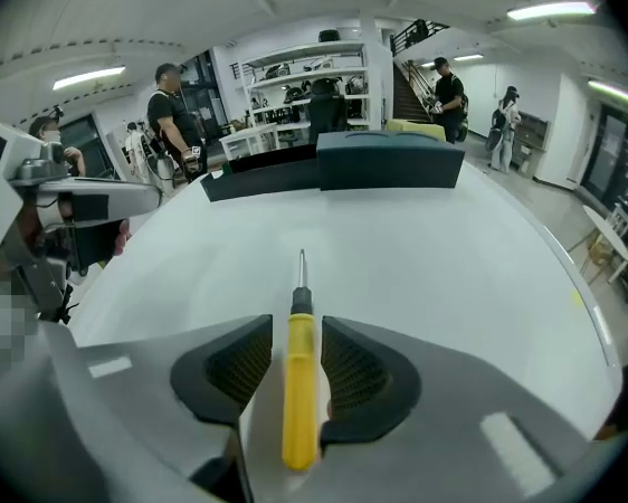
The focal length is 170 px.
the drawer located at x=262, y=179 depth: 10.4 inches
camera range gap the spot at x=301, y=173 over the spot at x=342, y=249: 3.1 inches
the spot at x=284, y=304 distance to camera: 5.6 inches
depth reading for the spot at x=321, y=150: 8.5 inches
